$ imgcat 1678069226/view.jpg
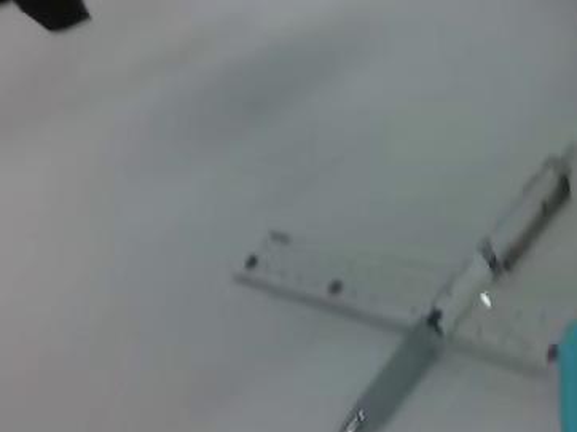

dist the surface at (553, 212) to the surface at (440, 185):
52 millimeters
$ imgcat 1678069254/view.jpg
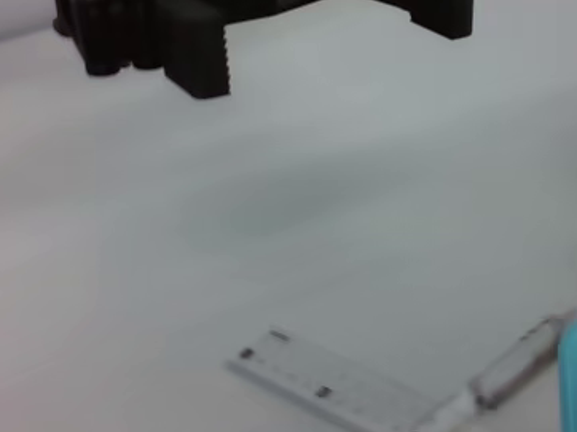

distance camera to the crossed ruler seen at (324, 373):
403 millimeters
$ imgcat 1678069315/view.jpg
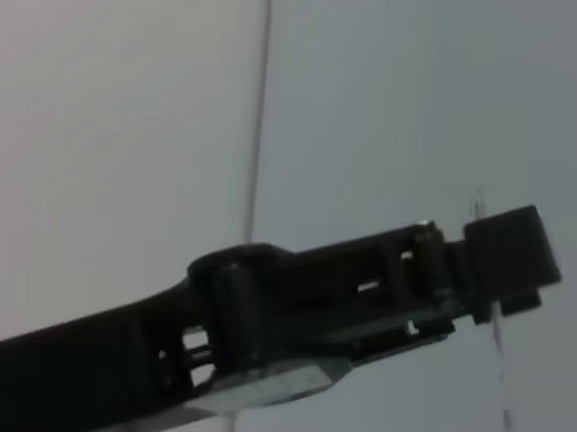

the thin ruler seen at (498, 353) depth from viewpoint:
626 millimeters
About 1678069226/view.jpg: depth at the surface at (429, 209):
386 millimeters
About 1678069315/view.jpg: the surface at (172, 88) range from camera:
854 millimeters
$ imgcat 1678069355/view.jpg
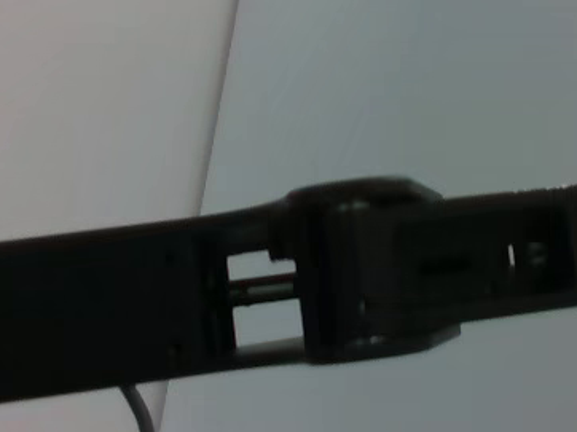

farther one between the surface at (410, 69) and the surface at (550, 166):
The surface at (410, 69)
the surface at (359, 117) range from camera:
700 millimeters
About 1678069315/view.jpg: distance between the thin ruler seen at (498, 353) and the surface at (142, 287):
325 millimeters
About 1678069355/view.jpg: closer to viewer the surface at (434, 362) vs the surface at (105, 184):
The surface at (434, 362)
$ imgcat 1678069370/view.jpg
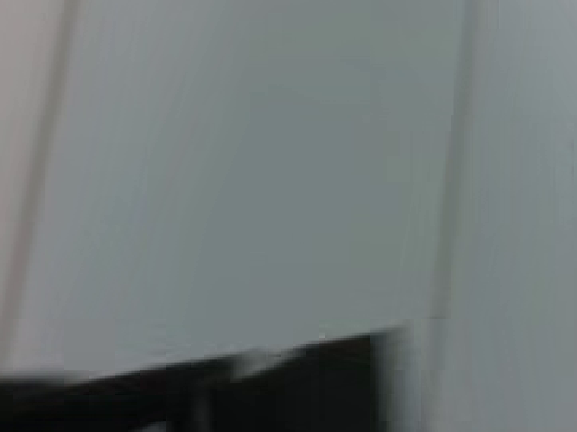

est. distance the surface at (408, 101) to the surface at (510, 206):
106 millimeters
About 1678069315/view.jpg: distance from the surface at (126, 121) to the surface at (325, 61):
177 millimeters
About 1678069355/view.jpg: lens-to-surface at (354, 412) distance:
637 millimeters
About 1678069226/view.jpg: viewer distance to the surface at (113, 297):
430 millimeters
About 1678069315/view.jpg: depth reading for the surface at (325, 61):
837 millimeters
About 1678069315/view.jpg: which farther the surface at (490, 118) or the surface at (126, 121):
The surface at (126, 121)
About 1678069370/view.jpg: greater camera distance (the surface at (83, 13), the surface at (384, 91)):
The surface at (83, 13)
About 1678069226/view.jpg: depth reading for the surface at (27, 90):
571 millimeters
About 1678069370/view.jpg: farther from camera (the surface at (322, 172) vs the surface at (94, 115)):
The surface at (94, 115)
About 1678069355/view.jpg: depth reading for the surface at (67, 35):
760 millimeters
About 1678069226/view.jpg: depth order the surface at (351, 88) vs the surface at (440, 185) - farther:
The surface at (351, 88)
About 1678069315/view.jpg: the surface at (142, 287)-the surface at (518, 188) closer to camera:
The surface at (518, 188)
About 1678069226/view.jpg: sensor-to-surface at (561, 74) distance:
403 millimeters
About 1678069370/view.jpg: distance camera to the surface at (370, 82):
615 millimeters
